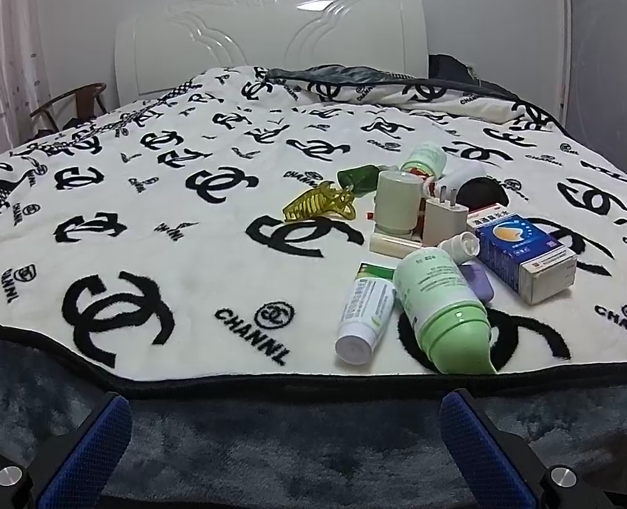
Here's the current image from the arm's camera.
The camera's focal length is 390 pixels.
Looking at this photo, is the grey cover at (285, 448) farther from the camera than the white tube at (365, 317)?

nope

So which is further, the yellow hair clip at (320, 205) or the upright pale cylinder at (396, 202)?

the yellow hair clip

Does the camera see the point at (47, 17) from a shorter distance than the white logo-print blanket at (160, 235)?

nope

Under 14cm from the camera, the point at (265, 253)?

nope

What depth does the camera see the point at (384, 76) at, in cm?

105.3cm

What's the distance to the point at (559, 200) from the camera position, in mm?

427mm

